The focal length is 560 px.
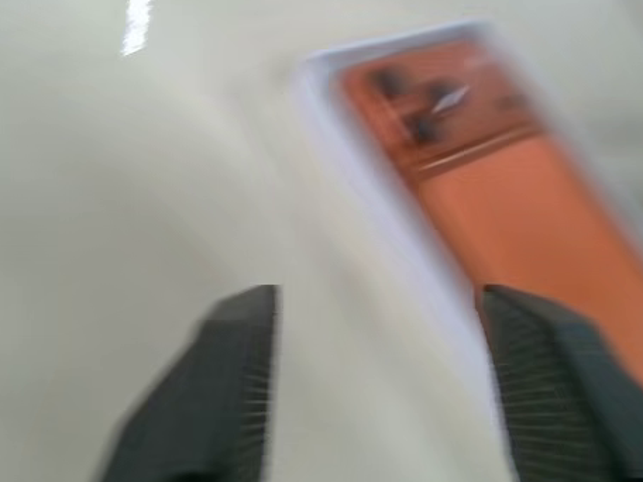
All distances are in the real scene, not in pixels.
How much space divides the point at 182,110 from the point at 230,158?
0.024 m

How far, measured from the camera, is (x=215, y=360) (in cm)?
7.2

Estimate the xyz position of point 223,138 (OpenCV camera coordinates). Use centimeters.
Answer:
(-3.3, -3.5, 19.2)

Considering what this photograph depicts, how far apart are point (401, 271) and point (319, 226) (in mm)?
32

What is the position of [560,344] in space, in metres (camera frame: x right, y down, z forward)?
(0.031, 0.013, 0.071)

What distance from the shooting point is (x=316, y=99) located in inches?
8.25

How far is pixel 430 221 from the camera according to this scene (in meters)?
0.200

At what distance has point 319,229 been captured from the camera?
0.616 feet

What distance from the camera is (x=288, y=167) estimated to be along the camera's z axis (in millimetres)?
196

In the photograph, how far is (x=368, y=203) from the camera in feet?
0.652

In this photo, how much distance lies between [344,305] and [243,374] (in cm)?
10.7

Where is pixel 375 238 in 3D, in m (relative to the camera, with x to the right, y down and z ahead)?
(0.019, -0.001, 0.193)

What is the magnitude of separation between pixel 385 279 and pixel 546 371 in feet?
0.373

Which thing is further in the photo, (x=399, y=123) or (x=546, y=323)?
(x=399, y=123)

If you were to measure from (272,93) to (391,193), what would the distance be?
58mm

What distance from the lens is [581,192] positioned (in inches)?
9.19

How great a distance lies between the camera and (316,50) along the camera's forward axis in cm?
22.6

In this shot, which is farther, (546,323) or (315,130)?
(315,130)

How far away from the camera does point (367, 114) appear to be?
0.212 metres
